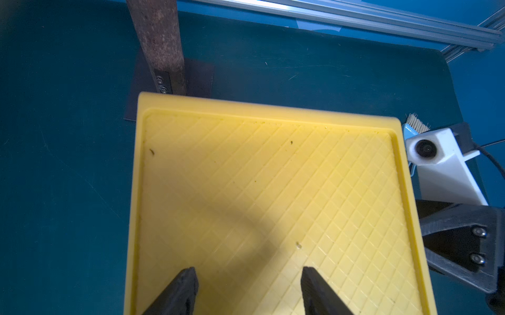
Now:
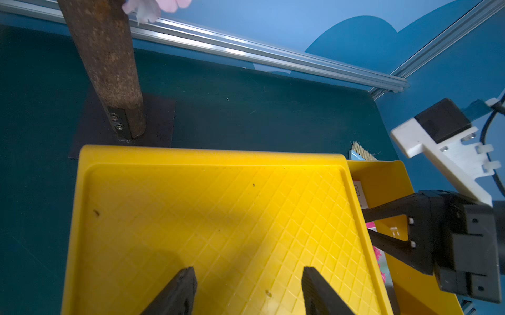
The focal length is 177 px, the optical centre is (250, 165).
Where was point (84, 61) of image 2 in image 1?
[135, 21]
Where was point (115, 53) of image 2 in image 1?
[160, 10]
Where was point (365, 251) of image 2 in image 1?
[411, 222]
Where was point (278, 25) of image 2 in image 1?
out of view
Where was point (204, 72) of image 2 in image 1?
[242, 33]
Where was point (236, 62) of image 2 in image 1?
[277, 20]
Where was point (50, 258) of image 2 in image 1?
[116, 200]
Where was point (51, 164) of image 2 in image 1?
[112, 123]
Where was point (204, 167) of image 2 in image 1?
[243, 120]
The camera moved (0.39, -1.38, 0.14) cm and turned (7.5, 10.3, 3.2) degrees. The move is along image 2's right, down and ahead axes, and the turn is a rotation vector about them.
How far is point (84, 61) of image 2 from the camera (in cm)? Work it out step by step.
Match in image 1: (135, 21)
Lens distortion: small, but non-square pixels can throw off triangulation
Depth by eye ≈ 18.5 cm
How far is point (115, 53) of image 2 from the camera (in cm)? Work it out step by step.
Match in image 1: (160, 10)
Lens distortion: small, but non-square pixels can throw off triangulation
Depth by eye ≈ 18.0 cm
